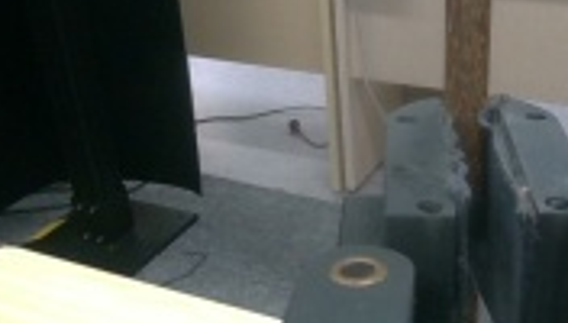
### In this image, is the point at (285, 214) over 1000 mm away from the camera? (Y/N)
Y.

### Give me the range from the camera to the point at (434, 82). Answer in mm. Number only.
1632

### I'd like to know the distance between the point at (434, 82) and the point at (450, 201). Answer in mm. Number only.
1603

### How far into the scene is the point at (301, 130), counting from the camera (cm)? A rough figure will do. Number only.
225

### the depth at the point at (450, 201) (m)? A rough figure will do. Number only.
0.08

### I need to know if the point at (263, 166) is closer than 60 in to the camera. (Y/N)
N.

